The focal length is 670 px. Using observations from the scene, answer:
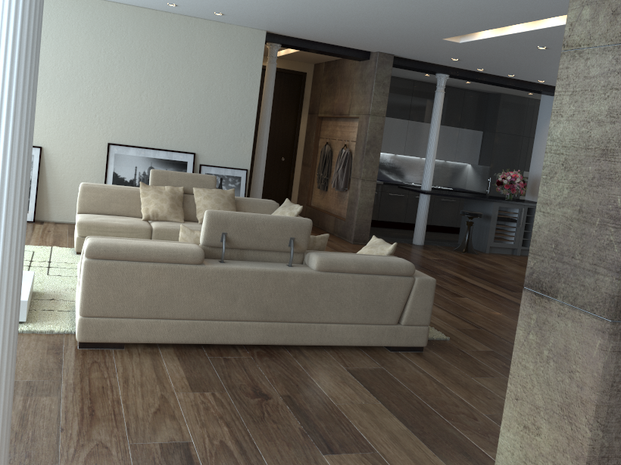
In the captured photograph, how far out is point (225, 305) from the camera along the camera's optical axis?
181 inches

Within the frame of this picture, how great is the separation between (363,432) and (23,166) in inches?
88.2

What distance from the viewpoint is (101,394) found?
12.2 ft

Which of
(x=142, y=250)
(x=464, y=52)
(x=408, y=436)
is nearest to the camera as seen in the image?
(x=408, y=436)

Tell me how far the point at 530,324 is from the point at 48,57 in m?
7.75

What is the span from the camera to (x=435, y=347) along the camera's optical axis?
17.7ft

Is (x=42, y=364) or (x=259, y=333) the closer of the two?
(x=42, y=364)

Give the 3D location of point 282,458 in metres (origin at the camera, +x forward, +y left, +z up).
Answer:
(3.23, 0.13, -1.07)

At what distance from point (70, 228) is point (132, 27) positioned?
280 centimetres

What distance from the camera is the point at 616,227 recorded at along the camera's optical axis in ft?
7.89

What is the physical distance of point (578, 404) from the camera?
252 cm

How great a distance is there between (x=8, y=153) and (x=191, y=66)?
734 cm

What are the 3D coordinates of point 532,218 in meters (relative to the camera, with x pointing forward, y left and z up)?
(11.71, -3.89, 0.25)

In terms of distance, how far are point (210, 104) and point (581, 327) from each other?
301 inches

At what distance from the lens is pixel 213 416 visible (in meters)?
3.60

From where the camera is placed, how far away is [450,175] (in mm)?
14414

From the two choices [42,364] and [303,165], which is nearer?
[42,364]

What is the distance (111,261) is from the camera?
432 centimetres

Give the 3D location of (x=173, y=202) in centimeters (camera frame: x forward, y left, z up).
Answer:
(776, 157, 35)

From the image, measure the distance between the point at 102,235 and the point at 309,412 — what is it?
4100 mm

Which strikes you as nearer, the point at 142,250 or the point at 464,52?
the point at 142,250

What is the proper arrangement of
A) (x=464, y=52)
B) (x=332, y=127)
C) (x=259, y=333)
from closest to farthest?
(x=259, y=333) < (x=464, y=52) < (x=332, y=127)

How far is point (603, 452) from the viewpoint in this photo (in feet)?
8.18
